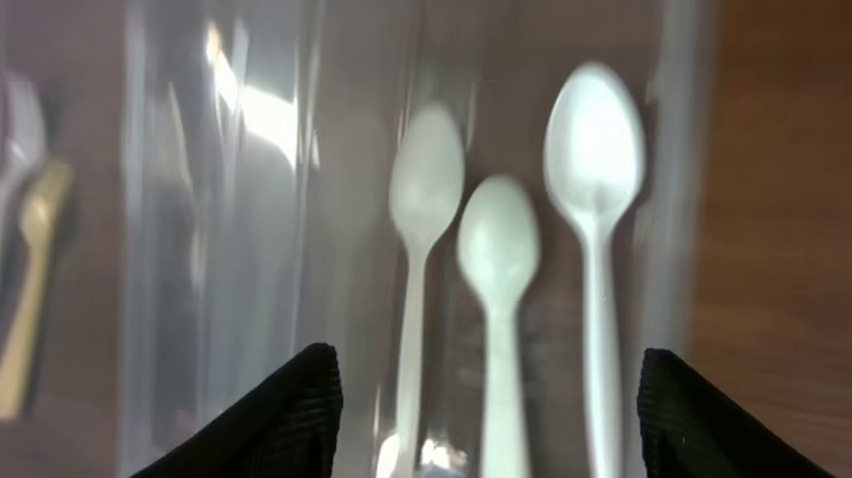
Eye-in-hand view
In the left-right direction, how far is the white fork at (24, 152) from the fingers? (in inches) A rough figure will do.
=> 11 in to the left
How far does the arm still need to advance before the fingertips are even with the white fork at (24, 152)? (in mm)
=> roughly 238 mm
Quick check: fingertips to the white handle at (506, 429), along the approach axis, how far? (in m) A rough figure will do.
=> roughly 0.10 m
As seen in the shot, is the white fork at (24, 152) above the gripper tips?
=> yes
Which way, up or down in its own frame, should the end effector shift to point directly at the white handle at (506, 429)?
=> down
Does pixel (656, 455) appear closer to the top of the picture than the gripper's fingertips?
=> no
